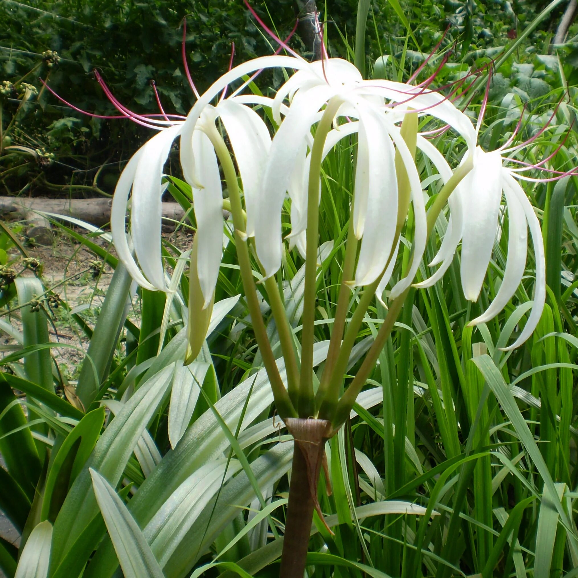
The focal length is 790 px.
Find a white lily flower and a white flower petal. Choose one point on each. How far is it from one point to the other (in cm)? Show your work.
White lily flower: at (289, 178), depth ≈ 38.1 cm
White flower petal: at (284, 173), depth ≈ 37.8 cm
Gap in the image plane ≈ 0.3 cm
Depth gap = 38.1 - 37.8 = 0.3 cm
Total distance = sqrt(gap in the image plane^2 + depth gap^2) = sqrt(0.3^2 + 0.3^2) = 0.4 cm
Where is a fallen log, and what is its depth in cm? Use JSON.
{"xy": [49, 206], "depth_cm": 209.3}
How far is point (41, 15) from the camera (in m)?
2.458
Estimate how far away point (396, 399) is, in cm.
65.3
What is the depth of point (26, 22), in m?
2.493
